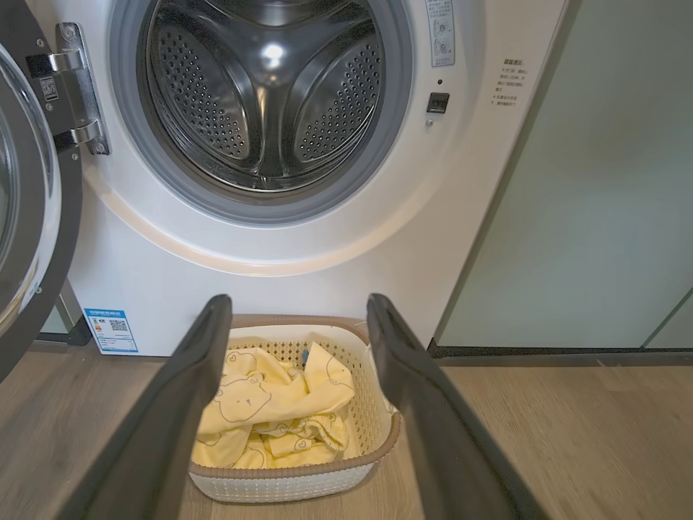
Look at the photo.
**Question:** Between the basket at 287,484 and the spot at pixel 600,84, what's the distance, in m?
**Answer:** 0.607

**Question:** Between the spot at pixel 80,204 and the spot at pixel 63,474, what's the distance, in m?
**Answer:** 0.420

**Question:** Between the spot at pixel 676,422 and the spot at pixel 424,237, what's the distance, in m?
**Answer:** 0.668

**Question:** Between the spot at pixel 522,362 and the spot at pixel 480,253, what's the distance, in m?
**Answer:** 0.367

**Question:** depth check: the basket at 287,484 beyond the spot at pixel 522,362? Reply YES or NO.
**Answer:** NO.

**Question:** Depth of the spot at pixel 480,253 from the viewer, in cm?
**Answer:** 55.4

